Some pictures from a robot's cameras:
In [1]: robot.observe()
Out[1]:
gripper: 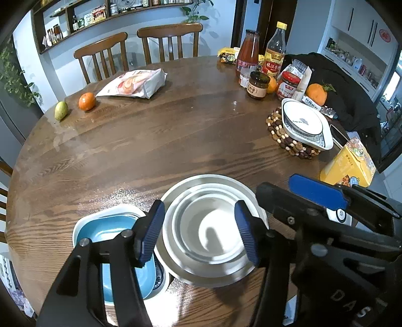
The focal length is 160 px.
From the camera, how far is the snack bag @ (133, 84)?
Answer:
About 0.346 metres.
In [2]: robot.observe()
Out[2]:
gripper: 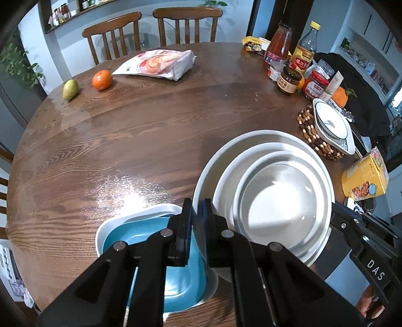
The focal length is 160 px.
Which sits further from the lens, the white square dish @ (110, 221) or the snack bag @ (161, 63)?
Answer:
The snack bag.
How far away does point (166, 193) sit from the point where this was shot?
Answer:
About 0.227 metres.
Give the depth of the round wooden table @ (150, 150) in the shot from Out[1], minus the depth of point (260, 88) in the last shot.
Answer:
-0.070 metres.
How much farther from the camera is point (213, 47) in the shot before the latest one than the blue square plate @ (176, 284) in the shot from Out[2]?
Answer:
1.078 metres.
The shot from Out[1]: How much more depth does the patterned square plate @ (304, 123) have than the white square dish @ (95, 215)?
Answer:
About 0.123 metres.
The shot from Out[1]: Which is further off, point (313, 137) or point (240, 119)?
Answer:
Point (240, 119).
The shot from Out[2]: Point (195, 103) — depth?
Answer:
About 0.316 metres.
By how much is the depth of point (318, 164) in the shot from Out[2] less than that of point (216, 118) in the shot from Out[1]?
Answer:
0.231 metres.
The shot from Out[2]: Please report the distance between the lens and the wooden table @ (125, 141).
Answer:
About 0.263 metres.
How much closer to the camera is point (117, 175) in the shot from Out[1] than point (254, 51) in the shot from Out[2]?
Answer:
0.213 metres.
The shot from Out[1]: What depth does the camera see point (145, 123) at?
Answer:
About 0.337 metres.
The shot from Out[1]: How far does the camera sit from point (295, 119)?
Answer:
About 0.318 metres.
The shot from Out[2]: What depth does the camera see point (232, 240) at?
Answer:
About 0.074 metres.
